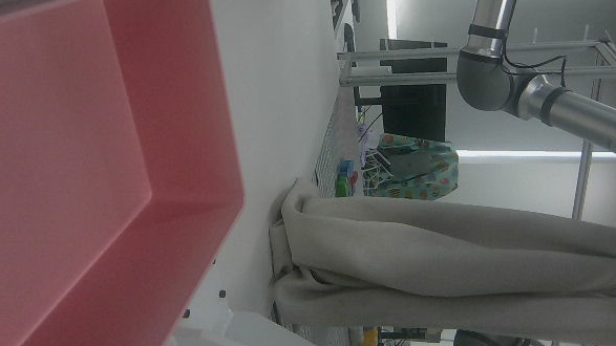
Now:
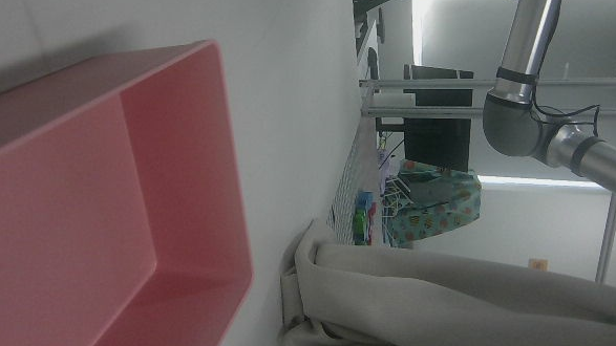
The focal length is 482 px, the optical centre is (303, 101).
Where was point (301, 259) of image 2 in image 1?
[288, 208]
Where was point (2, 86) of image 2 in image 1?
[0, 0]
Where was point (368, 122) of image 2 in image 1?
[347, 92]
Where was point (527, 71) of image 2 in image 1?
[497, 26]
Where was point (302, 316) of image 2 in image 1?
[291, 264]
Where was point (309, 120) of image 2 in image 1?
[289, 81]
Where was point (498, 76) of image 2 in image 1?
[470, 32]
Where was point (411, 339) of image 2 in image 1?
[395, 277]
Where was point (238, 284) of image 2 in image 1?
[231, 206]
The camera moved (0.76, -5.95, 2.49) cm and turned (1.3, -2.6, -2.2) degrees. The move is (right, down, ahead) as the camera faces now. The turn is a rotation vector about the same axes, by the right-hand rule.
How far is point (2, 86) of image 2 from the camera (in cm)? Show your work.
In image 1: (0, 0)
Lens distortion: small
Without the rotation = (0, 0) rotated by (-1.3, 2.6, 2.2) degrees = (35, 3)
Parallax in y = 3 - 86 = -83 px
Pixels from centre = 3 - 101 = -98 px
Depth = (focal length × move down - pixels from centre × move ahead) / parallax = (482 × (-5.95) - (-98) × 2.49) / (-83) = (-2867.9 - (-244.02)) / (-83) = -2623.88 / (-83) = 31.6 cm
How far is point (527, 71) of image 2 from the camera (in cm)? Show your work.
In image 1: (497, 26)
Lens distortion: small
Without the rotation = (497, 26) rotated by (-1.3, 2.6, 2.2) degrees = (525, 44)
Parallax in y = 44 - 71 = -27 px
Pixels from centre = 44 - 101 = -57 px
Depth = (focal length × move down - pixels from centre × move ahead) / parallax = (482 × (-5.95) - (-57) × 2.49) / (-27) = (-2867.9 - (-141.93)) / (-27) = -2725.97 / (-27) = 101.0 cm
